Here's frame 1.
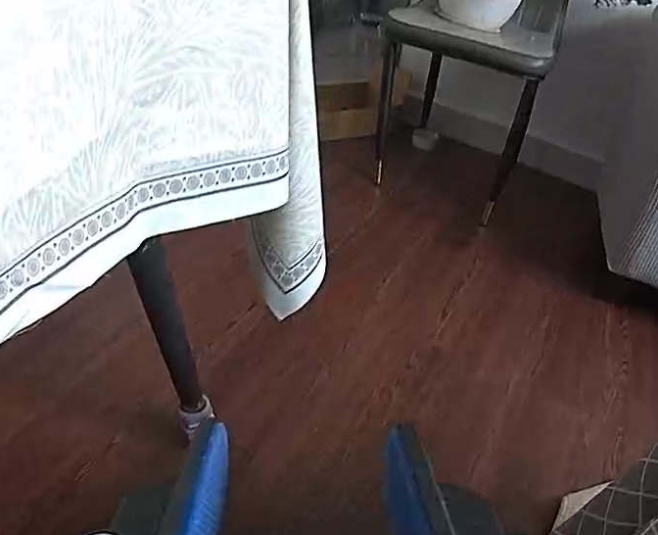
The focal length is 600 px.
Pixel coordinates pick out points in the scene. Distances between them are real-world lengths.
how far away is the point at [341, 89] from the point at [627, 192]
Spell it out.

ninety-eight centimetres

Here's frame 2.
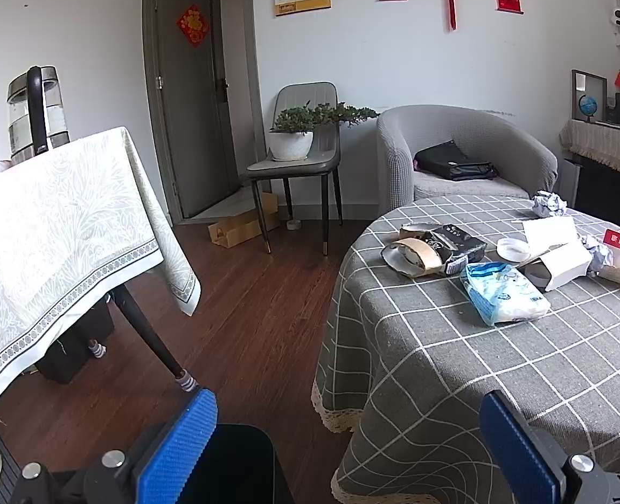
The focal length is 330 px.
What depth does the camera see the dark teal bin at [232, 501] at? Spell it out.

fifty-three centimetres

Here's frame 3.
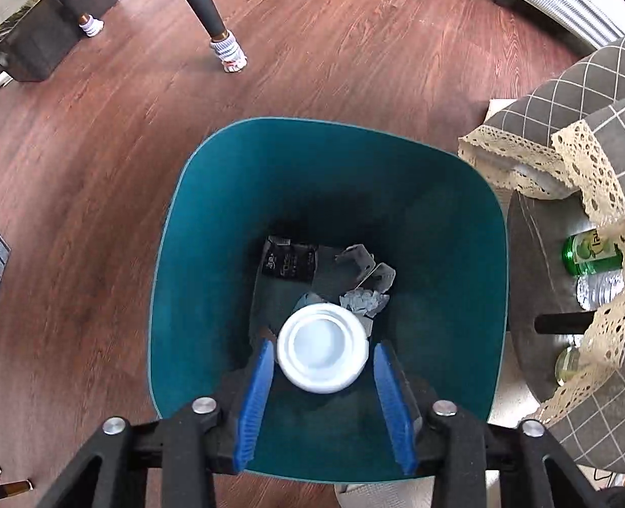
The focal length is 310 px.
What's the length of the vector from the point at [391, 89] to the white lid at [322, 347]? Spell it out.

fifty-six centimetres

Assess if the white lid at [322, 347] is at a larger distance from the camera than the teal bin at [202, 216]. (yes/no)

no

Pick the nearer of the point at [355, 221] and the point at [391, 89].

the point at [355, 221]

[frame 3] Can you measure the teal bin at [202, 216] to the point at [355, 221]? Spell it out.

eighteen centimetres

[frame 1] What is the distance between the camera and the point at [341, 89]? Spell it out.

one hundred eighty-three centimetres

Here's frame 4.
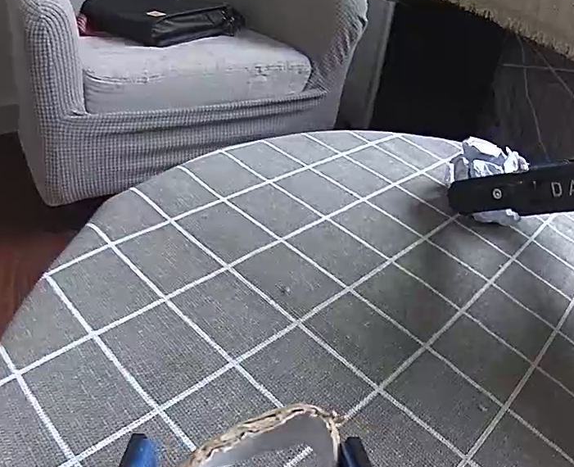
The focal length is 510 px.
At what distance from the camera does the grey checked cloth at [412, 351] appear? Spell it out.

nineteen centimetres

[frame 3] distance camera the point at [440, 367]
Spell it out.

twenty-five centimetres

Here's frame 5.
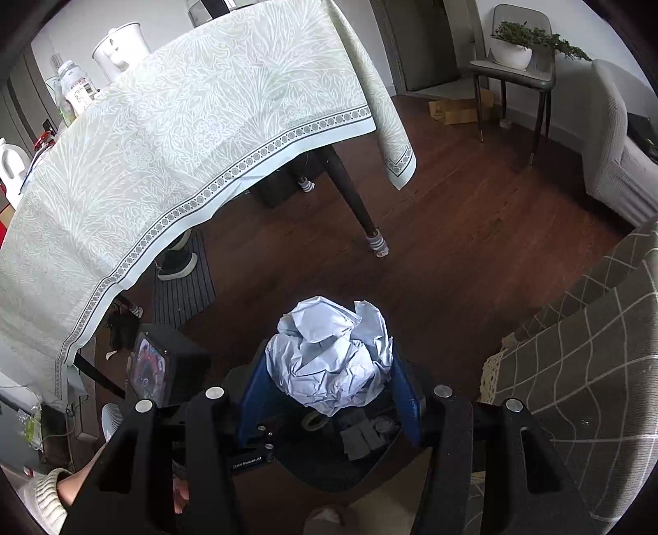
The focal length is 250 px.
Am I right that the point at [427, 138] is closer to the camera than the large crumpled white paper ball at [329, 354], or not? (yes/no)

no

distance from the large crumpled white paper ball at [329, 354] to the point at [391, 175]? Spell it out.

forty-seven centimetres

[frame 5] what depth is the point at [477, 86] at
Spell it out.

seventy-eight centimetres

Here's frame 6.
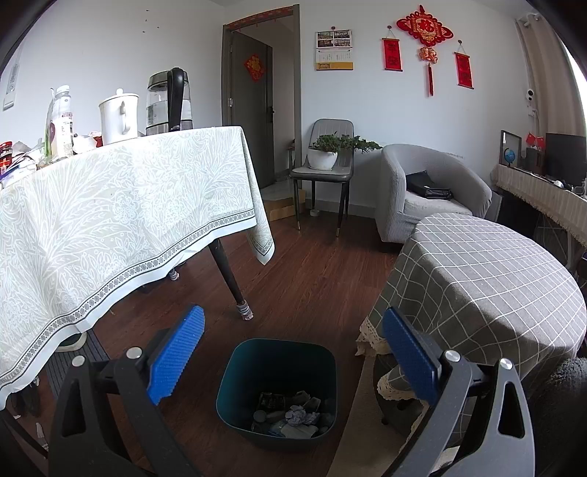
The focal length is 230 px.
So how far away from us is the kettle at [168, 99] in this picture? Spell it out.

forty-four centimetres

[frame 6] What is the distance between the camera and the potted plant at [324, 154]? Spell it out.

one hundred forty-seven centimetres

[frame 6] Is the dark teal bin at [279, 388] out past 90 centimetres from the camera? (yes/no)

no

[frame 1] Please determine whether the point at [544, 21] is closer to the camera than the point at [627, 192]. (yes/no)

no

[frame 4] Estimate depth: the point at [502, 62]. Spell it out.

one hundred fifty-eight centimetres

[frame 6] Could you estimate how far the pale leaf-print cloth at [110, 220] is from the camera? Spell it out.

thirty centimetres

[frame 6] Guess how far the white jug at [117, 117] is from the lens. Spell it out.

twenty-eight centimetres

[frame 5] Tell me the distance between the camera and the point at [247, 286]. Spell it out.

eighty-nine centimetres

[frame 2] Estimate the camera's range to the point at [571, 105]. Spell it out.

one hundred twenty-six centimetres

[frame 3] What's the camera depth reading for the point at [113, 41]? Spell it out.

fifty-four centimetres

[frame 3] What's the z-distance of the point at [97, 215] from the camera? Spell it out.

forty-six centimetres

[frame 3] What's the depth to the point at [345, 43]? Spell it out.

fifty-five centimetres

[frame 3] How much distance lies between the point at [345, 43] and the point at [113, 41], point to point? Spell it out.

fifty-nine centimetres

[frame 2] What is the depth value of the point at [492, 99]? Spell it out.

one hundred forty-three centimetres

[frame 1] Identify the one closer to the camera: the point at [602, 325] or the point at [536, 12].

the point at [602, 325]

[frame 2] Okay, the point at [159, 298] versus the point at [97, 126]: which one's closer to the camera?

the point at [159, 298]

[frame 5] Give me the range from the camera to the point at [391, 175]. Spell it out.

forty-seven centimetres

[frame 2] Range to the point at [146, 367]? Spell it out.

ninety-eight centimetres

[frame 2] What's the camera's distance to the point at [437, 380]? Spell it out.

nineteen centimetres

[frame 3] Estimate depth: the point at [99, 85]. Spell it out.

fifty-one centimetres

